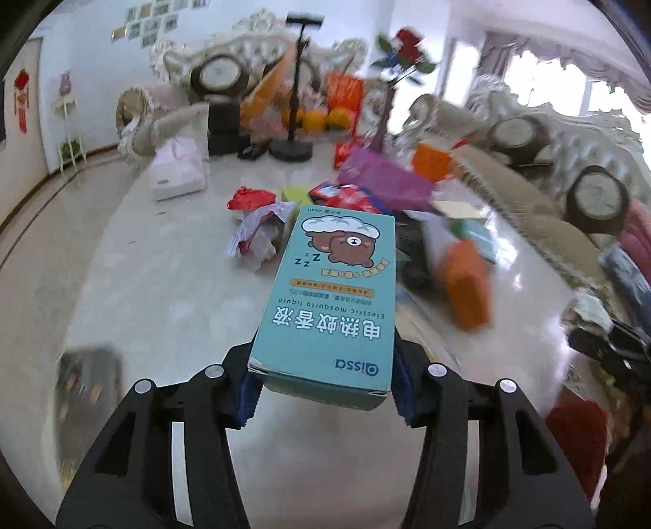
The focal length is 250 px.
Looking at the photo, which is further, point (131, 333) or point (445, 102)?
point (445, 102)

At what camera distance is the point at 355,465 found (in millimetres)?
125

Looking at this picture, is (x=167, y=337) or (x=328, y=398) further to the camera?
(x=167, y=337)

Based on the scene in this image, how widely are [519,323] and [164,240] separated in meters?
0.450

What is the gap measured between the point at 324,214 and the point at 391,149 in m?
0.599

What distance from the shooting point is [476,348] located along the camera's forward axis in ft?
0.671

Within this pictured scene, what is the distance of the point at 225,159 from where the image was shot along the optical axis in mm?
476

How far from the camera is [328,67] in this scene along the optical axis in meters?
1.546

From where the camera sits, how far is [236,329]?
0.194m

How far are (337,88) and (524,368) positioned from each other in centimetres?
83.3

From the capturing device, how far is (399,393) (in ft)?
0.251

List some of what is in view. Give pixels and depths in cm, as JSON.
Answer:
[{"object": "marble table", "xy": [162, 260], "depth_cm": 23.8}, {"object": "teal mosquito-liquid box", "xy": [332, 301], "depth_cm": 9.1}]

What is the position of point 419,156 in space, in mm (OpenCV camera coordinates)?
(212, -241, 501)

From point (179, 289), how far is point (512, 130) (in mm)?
1738

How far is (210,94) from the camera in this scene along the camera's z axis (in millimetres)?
1310

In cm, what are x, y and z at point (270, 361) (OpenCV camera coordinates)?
(-1.8, 3.2, 7.6)

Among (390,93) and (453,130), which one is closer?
(390,93)

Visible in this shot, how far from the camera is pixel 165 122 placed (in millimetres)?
1023
